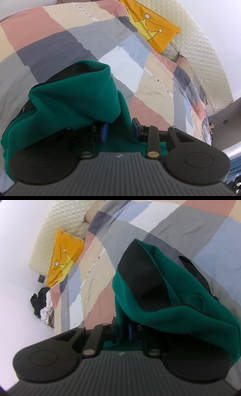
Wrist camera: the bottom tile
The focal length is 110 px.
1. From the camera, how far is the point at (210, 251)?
14.2 cm
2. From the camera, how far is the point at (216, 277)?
12.4 cm
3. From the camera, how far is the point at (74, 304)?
54.5 cm
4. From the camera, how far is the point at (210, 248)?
14.1 cm
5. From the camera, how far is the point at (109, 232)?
51.2 cm
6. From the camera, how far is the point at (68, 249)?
80.9 cm
